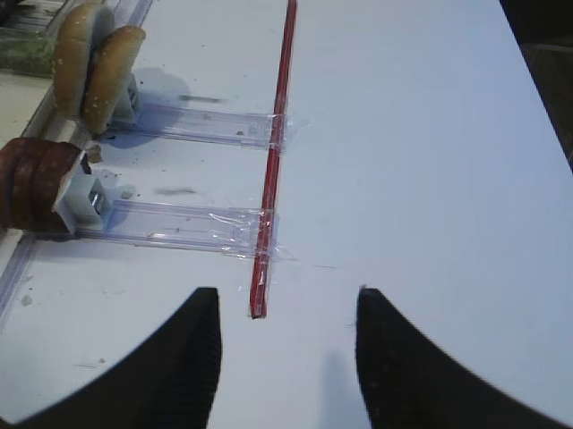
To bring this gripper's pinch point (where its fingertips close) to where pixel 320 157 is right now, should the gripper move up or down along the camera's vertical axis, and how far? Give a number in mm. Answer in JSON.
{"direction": "up", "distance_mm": 62}

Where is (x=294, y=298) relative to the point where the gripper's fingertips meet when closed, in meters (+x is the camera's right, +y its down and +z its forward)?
(0.004, 0.039, 0.164)

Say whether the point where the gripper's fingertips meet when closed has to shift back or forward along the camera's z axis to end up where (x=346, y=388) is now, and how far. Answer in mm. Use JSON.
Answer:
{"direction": "back", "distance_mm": 51}

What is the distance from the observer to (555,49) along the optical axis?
65.75 inches

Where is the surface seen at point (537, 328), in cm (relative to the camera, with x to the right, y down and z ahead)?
(16.7, 8.6, 29.6)

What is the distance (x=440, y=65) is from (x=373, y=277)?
265 millimetres

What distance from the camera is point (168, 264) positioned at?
0.300 metres

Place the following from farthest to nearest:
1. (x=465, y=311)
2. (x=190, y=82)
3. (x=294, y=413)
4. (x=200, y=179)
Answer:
(x=190, y=82) > (x=200, y=179) > (x=465, y=311) > (x=294, y=413)

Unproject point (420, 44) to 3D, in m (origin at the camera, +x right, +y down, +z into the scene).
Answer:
(0.142, -0.170, 0.477)

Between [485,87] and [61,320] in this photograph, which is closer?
[61,320]

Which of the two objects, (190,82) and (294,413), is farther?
(190,82)

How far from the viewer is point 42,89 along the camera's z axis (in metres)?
0.371

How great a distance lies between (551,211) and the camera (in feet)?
1.169

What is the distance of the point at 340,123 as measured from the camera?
0.392 metres

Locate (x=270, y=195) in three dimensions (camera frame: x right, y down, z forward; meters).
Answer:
(-0.014, -0.004, 0.339)

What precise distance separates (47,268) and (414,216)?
263mm

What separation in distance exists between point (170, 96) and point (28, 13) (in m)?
0.166

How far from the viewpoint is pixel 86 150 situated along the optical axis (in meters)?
0.349

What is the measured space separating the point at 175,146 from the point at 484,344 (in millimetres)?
273

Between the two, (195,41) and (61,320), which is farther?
(195,41)

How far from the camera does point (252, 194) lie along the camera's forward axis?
1.113ft

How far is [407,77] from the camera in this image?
44.2 cm

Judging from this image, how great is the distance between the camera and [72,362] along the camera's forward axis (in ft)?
0.841

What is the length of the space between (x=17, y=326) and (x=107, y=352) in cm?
5.8

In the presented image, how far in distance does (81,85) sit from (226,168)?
0.117m

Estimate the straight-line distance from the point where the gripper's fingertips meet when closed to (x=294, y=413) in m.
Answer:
0.160

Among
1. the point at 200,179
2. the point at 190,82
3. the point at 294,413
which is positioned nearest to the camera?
the point at 294,413
